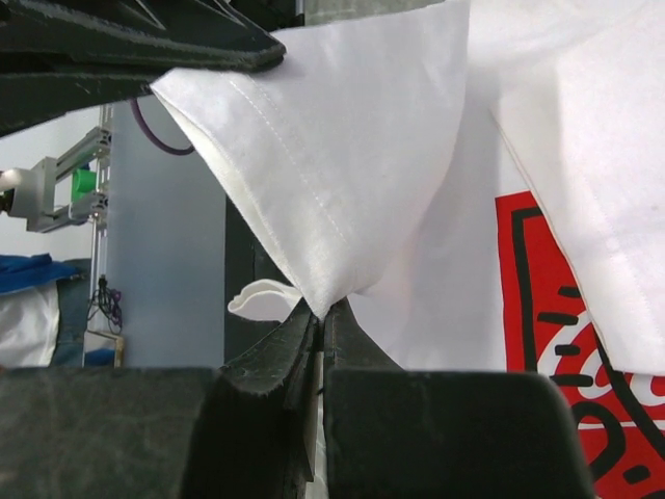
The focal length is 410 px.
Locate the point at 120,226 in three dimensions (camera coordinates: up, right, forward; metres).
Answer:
(0.036, -0.370, 0.681)

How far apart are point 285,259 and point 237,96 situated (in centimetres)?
5.2

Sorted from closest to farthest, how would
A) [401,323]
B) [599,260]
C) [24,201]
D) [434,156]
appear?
1. [434,156]
2. [599,260]
3. [401,323]
4. [24,201]

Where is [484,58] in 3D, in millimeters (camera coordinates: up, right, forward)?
(128, 98, 275)

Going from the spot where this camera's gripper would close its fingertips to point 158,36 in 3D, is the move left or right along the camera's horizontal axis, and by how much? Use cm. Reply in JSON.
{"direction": "left", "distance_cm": 5.0}

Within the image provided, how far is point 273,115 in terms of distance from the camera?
130 mm

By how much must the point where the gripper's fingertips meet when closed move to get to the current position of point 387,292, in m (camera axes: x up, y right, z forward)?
(-0.015, 0.040, 0.154)

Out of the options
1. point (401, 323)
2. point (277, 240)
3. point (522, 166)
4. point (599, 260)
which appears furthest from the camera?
point (401, 323)

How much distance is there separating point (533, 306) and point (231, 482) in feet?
0.777

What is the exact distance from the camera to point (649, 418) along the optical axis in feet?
0.656

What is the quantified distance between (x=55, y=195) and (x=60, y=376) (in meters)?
0.951

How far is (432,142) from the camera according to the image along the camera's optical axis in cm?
17.1

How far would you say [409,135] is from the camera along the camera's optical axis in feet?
0.538

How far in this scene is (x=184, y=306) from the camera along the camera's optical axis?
51.3cm

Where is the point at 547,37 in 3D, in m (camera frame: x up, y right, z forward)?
(0.128, 0.126, 0.248)

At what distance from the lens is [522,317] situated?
244 mm

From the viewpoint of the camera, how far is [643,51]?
8.42 inches

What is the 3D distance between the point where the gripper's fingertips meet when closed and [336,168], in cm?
4.6

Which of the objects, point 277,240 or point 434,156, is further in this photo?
point 434,156

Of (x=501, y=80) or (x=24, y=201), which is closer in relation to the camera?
(x=501, y=80)

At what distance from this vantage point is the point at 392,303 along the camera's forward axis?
0.994 feet

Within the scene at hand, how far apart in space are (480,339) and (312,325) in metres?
0.187

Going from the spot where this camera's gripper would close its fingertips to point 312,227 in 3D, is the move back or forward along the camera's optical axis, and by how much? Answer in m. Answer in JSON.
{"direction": "back", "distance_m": 0.020}

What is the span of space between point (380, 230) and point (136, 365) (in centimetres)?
57.1

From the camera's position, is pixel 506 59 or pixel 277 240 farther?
pixel 506 59

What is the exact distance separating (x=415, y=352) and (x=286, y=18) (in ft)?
1.137

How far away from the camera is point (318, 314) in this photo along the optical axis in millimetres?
114
